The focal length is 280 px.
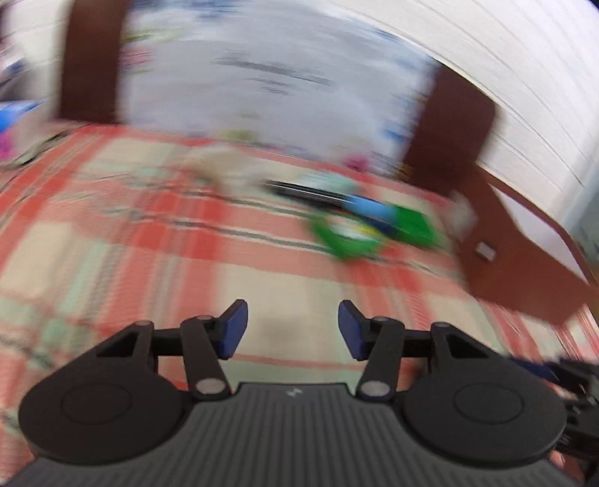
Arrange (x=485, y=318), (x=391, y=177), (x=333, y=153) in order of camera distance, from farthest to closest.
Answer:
1. (x=391, y=177)
2. (x=333, y=153)
3. (x=485, y=318)

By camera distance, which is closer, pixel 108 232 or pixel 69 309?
pixel 69 309

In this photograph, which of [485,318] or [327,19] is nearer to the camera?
[485,318]

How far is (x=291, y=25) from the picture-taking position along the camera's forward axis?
0.30m

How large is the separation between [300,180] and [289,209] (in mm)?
69

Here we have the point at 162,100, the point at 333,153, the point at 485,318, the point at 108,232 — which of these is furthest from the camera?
the point at 333,153

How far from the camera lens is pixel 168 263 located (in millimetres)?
206

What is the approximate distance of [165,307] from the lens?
6.98 inches

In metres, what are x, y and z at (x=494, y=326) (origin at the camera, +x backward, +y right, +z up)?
(-0.259, 0.243, -0.100)

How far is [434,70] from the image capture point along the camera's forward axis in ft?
1.15

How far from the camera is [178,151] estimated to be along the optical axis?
1.107ft

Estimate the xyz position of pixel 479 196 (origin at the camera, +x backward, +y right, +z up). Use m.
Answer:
(-0.330, 0.267, 0.066)

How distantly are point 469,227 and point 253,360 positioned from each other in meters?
0.34

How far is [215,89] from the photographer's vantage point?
0.36m

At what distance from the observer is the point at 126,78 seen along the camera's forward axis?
0.32 meters

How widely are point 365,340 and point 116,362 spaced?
0.08m

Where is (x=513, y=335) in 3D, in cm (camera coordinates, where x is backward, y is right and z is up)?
(-25.4, 27.8, -11.7)

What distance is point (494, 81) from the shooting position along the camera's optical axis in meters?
0.37

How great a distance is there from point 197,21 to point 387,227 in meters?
0.38

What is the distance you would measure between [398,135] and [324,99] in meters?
0.14

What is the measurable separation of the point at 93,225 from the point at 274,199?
0.19 metres

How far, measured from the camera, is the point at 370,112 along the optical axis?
15.65 inches

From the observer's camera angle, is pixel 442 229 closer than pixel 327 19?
No
